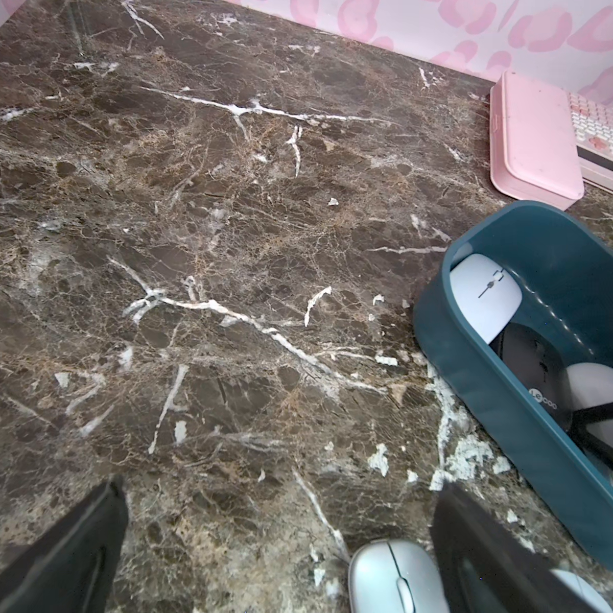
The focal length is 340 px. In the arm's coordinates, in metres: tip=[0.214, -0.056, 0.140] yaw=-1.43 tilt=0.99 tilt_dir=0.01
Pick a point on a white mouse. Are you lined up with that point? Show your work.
White mouse: pixel (487, 292)
Where the gripper would land, going straight down: (237, 505)
Gap right in the image ≈ 0.192 m
Gap up in the image ≈ 0.141 m
Image right, in the arm's axes = (cos(yaw), sin(yaw)) = (cos(-1.43), sin(-1.43)) = (0.140, -0.990)
Image up, in the arm's axes = (-sin(yaw), cos(yaw)) = (0.990, 0.140)
Move = gap right × image right + gap up × image up = 0.192 × (0.140, -0.990) + 0.141 × (0.990, 0.140) = (0.166, -0.170) m
New position = tip + move = (0.214, -0.056) + (0.166, -0.170) = (0.380, -0.226) m
Length of the move = √(0.166² + (-0.170)²) = 0.238 m
Lined up (within 0.02 m)? 0.238 ≥ 0.02, so no
